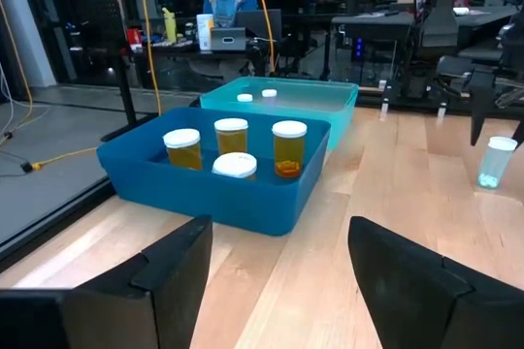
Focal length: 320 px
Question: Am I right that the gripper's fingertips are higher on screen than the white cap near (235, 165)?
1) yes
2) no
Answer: 2

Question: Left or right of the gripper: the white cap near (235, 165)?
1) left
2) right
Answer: 1

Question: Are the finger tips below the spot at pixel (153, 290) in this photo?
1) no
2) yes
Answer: 1

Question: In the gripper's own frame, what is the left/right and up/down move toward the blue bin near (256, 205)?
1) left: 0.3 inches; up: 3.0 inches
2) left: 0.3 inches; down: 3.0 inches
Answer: 2

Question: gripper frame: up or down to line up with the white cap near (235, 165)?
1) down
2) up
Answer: 1

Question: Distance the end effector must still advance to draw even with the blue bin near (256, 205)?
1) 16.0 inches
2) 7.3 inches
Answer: 2

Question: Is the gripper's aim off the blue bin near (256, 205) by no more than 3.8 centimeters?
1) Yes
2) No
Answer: 2

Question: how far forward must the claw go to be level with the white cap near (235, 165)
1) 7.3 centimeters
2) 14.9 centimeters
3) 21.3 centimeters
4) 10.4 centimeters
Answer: 3

